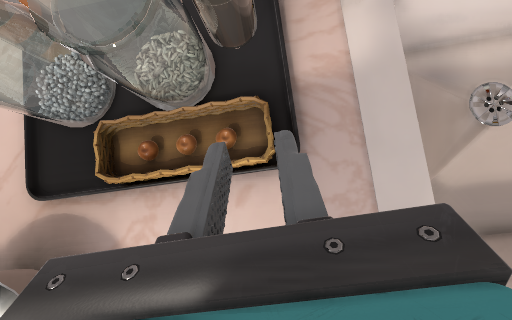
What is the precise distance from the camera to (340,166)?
0.792 ft

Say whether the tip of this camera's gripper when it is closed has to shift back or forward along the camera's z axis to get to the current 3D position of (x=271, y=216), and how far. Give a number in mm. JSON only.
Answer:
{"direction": "forward", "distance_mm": 92}

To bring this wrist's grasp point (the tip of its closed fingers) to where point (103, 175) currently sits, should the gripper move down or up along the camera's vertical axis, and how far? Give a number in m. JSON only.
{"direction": "down", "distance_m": 0.020}

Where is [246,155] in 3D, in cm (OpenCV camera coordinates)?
(-0.9, -0.4, 24.5)

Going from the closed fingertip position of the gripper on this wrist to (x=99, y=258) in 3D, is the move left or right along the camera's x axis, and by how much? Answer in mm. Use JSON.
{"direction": "left", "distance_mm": 41}

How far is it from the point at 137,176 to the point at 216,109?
0.097m

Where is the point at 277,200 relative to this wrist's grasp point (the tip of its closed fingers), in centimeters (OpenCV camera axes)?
(2.3, 4.5, 9.3)

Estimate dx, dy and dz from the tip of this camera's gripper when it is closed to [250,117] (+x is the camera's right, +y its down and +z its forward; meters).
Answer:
(-0.003, -0.037, 0.096)

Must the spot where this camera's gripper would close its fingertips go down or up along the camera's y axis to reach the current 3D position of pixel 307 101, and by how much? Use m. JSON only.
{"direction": "up", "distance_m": 0.053}

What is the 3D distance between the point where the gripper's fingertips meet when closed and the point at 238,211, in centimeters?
11.3

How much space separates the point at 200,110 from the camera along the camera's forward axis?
23.9 centimetres

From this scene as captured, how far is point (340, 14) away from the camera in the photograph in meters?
0.256

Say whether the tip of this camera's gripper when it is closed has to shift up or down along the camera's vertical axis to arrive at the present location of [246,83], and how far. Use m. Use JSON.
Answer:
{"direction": "up", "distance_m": 0.073}

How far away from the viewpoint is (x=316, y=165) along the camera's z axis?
0.244 metres

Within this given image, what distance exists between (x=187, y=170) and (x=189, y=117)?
58 millimetres

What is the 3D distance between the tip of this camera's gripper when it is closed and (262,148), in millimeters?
92

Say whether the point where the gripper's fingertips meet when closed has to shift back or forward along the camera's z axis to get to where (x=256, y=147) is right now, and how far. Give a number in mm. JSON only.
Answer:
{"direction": "forward", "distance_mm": 92}

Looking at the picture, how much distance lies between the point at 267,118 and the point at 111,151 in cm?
16.8

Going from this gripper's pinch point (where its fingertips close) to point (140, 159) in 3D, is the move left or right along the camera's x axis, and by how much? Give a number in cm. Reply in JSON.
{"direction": "left", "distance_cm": 11.7}

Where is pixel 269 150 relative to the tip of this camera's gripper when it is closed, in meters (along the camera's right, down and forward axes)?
(0.014, -0.003, 0.067)
